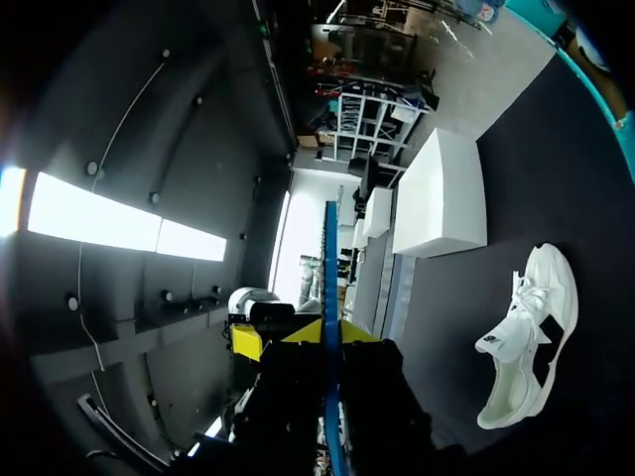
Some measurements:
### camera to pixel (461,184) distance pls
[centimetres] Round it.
Relative to the camera, pixel (461,184) sits at a depth of 41 centimetres.

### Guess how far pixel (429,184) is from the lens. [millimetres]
From where the picture was taken, pixel (429,184) is about 487 millimetres away.

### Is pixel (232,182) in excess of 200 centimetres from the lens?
Yes

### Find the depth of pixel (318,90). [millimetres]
From the viewpoint of this photo, pixel (318,90) is 2559 millimetres away.

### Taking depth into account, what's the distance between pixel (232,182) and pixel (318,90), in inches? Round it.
The segment joining pixel (232,182) and pixel (318,90) has a length of 96 inches.

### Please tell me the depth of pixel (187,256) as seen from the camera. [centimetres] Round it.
From the viewpoint of this photo, pixel (187,256) is 165 centimetres away.

